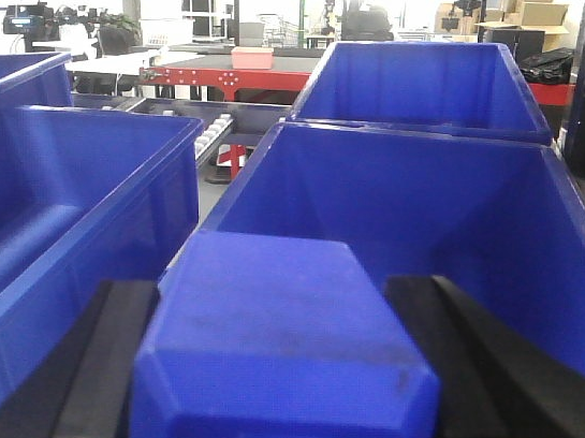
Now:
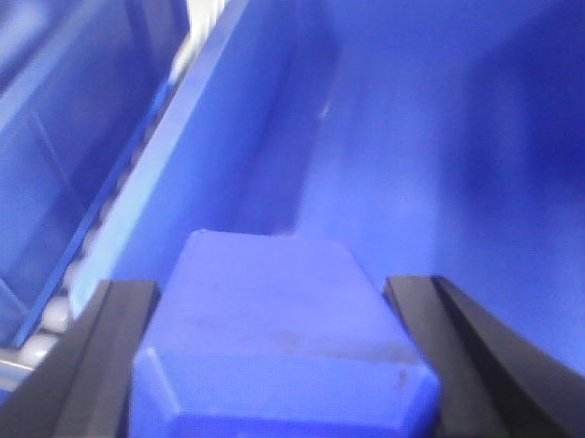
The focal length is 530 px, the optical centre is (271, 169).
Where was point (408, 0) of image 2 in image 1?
[375, 194]
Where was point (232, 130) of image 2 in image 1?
hidden
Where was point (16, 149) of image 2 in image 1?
[54, 291]
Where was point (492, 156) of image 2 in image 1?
hidden
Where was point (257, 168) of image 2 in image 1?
hidden
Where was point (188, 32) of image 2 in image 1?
[196, 224]
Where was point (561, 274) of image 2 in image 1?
hidden
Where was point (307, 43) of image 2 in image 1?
[296, 231]
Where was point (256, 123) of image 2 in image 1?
hidden
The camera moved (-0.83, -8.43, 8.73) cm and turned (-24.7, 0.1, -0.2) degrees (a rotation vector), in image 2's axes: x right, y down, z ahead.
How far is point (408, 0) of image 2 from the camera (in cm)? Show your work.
In image 1: (375, 194)
Lens distortion: small
Without the rotation = (375, 194) rotated by (24.7, -0.1, 0.2) degrees = (382, -45)
Parallax in y = -45 − 0 = -45 px
Pixels from centre = -45 − 169 = -214 px
Depth = (focal length × move down − pixels from centre × move ahead) ÷ parallax = (530 × (-8.43) − (-214) × 8.73) ÷ (-45) = (-4467.9 − (-1868.22)) ÷ (-45) = -2599.68 ÷ (-45) = 57.8 cm
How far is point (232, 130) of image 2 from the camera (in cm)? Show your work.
In image 1: hidden, so can't triangulate
Depth ≈ 44.4 cm
